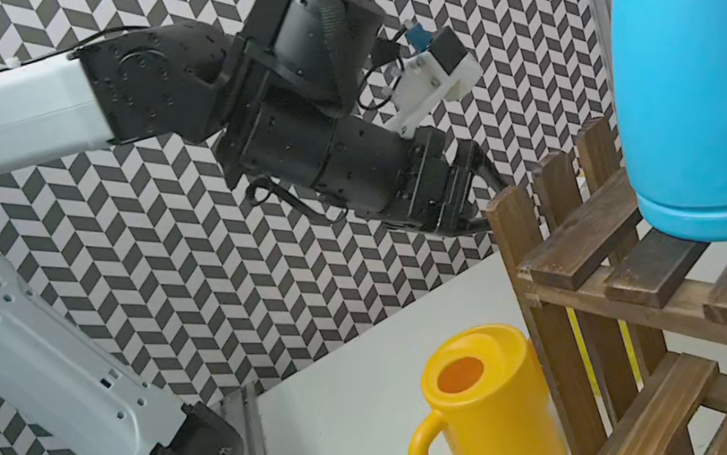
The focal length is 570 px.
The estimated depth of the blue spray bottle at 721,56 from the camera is seventeen centimetres.
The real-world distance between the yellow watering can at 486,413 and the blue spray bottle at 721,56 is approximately thirty-two centimetres.
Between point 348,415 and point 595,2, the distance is sixty-six centimetres.
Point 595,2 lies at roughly eighty-one centimetres from the camera.
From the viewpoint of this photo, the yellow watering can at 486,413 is forty-three centimetres away.
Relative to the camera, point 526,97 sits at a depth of eighty-seven centimetres.
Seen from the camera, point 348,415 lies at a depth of sixty-five centimetres.
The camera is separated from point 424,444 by forty-five centimetres.
